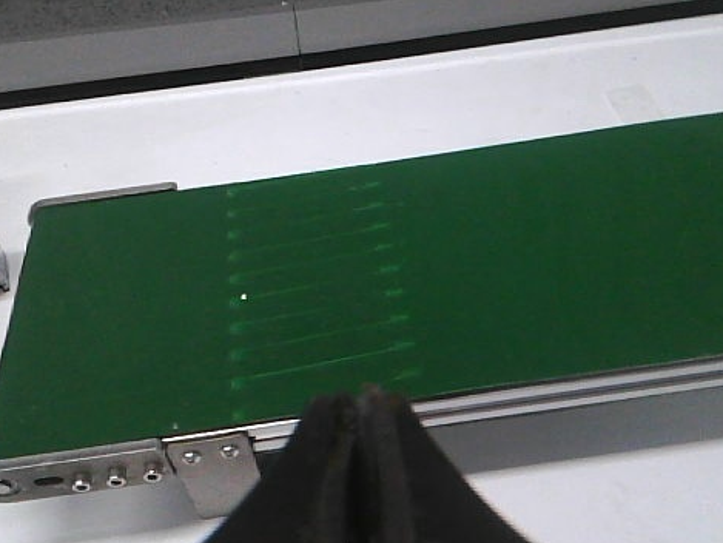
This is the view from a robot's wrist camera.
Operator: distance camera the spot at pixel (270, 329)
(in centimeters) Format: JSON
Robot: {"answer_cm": 34}
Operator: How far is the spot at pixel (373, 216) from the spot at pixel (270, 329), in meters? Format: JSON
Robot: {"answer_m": 0.08}
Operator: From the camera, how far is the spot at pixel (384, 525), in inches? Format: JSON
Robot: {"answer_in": 3}
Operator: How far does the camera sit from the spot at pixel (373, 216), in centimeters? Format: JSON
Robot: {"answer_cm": 38}
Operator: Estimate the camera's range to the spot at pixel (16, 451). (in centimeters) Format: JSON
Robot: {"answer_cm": 31}
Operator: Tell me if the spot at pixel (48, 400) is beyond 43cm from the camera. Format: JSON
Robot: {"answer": false}
